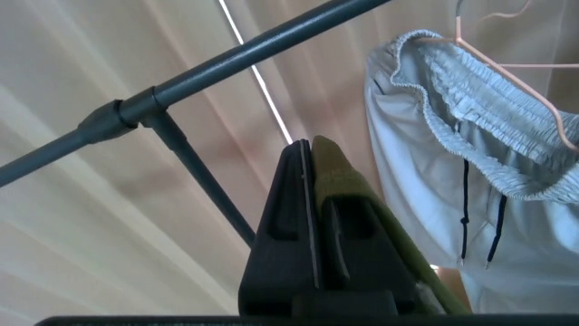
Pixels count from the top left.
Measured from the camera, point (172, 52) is 577 mm away.
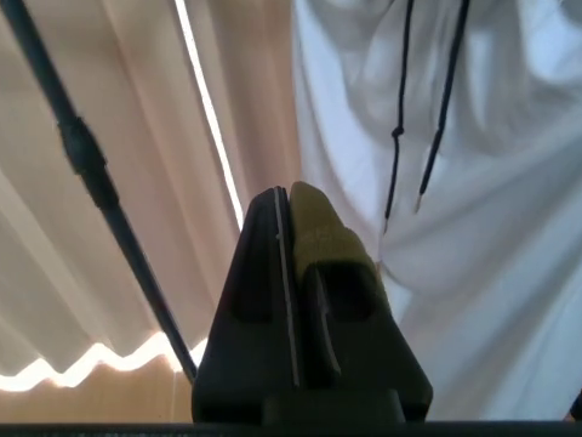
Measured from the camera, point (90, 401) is 1104 mm away.
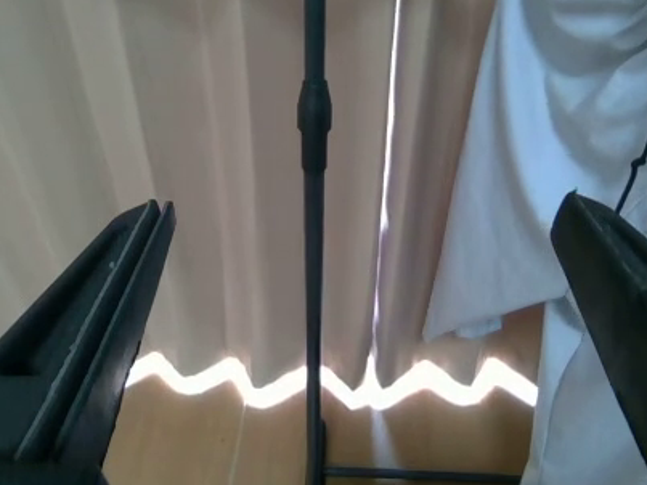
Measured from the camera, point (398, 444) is 1166 mm away.
